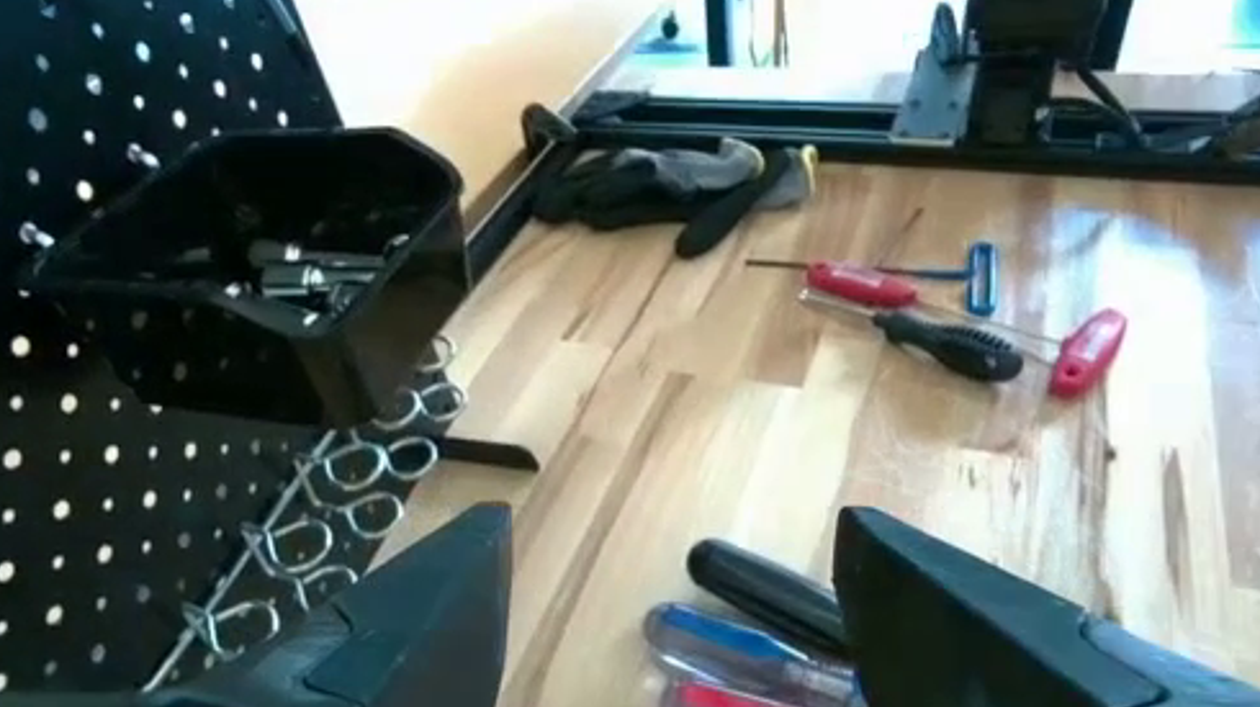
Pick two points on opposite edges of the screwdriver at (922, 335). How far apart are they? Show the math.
True size ≈ 15.6 cm
Edge pixels: (800, 295), (1022, 369)
Apparent size = √((1022 − 800)² + (369 − 295)²) = 234 px
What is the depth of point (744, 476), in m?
0.49
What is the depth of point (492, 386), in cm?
58.5
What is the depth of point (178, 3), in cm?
30.4
